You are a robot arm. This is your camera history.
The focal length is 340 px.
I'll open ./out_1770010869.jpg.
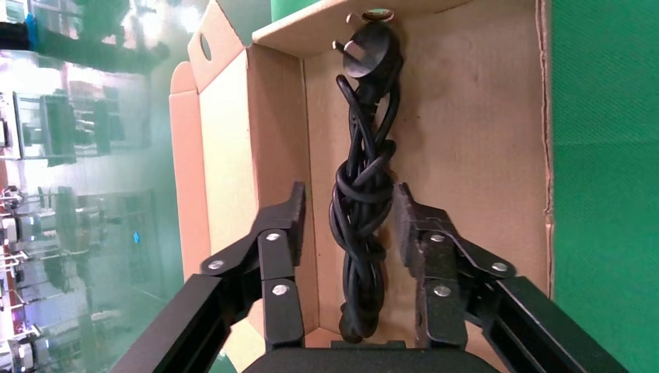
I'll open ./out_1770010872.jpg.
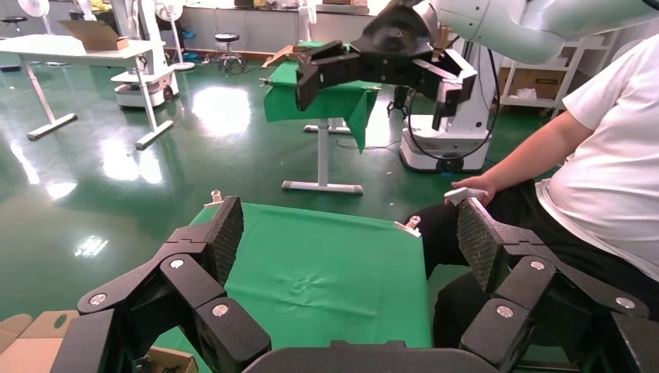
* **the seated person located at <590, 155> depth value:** 25.5 in
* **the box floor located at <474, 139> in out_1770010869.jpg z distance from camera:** 7.5 in
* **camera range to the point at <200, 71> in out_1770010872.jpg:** 168.5 in
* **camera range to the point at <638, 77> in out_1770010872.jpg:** 22.7 in
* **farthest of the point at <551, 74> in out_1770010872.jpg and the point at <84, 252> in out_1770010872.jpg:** The point at <551, 74> in out_1770010872.jpg
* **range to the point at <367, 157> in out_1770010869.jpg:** 8.1 in
